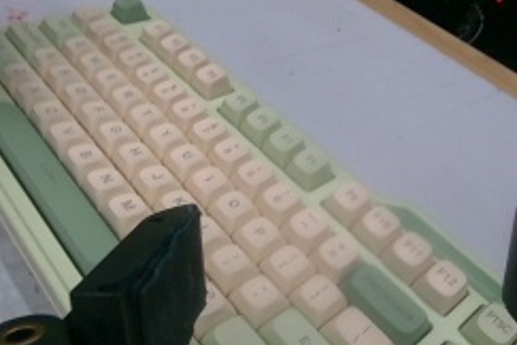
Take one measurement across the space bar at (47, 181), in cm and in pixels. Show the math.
Physical size ≈ 1.8 cm
Edge pixels: (29, 195), (65, 169)
Size in the image = √((65 − 29)² + (195 − 169)²) = 44 px
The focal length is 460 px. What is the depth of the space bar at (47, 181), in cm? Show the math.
Distance from the camera = focal length × physical size ÷ size in the image = 460 × 1.8 ÷ 44 = 18.8 cm
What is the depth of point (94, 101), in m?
0.237
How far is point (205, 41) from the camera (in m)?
0.364
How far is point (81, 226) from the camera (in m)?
0.185
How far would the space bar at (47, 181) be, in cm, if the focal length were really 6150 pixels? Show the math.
Distance from the camera = focal length × physical size ÷ size in the image = 6150 × 1.8 ÷ 44 = 251.6 cm
